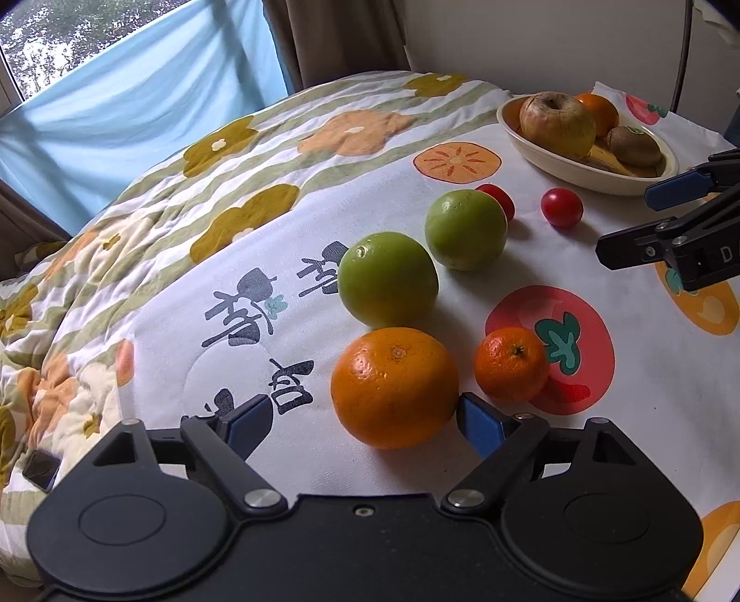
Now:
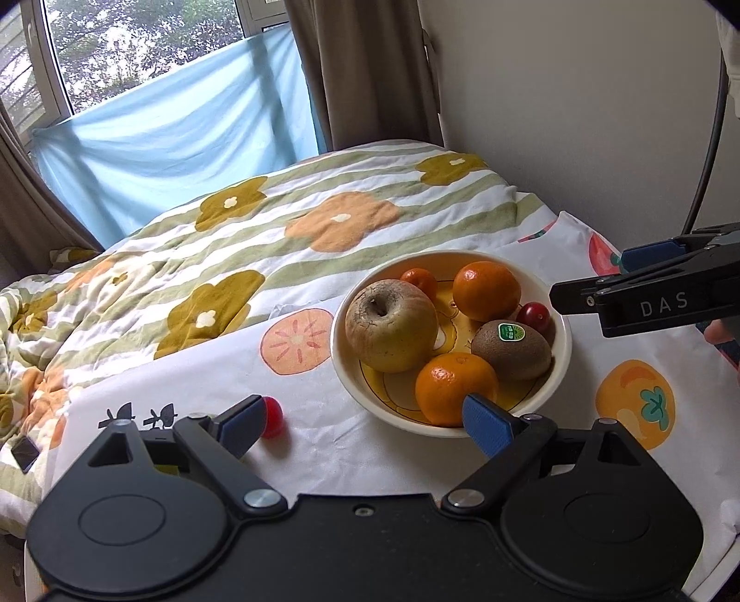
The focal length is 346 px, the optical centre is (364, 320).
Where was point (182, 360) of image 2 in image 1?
[315, 207]
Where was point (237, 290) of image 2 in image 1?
[270, 204]
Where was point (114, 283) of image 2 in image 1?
[104, 248]
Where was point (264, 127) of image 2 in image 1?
[230, 77]
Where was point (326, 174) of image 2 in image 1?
[317, 102]
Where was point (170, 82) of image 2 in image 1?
[127, 47]
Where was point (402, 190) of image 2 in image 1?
[402, 104]
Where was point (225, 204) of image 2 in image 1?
[213, 147]
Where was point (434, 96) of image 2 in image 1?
[399, 28]
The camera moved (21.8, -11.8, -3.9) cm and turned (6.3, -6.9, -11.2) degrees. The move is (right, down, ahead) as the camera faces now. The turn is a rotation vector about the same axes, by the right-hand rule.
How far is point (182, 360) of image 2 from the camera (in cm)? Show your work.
Same point in image 1: (315, 207)
Lens distortion: too large to triangulate
Depth by eye ≈ 35.4 cm
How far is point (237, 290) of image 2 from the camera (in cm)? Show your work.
Same point in image 1: (270, 204)
Lens distortion: too large to triangulate
Depth by eye ≈ 73.0 cm
